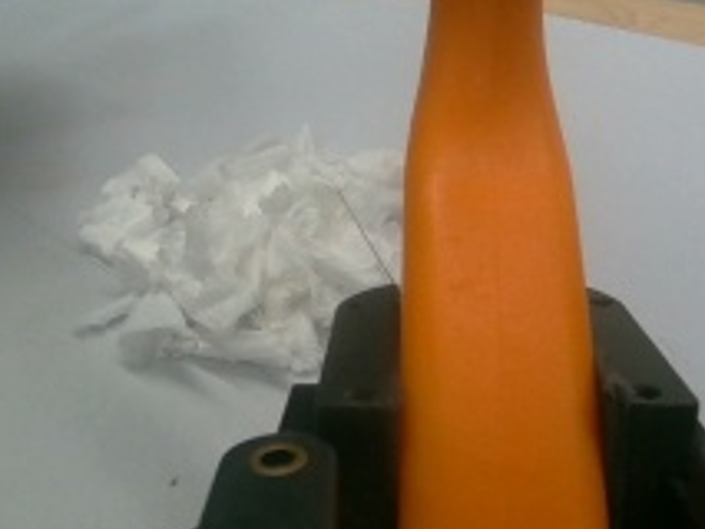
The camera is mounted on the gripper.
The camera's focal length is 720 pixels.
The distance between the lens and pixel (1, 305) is 303 mm.
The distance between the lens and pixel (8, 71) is 482 mm.
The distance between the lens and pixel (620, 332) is 88 mm.
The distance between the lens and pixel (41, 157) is 393 mm.
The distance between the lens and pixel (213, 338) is 250 mm.
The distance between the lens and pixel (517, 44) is 99 mm.
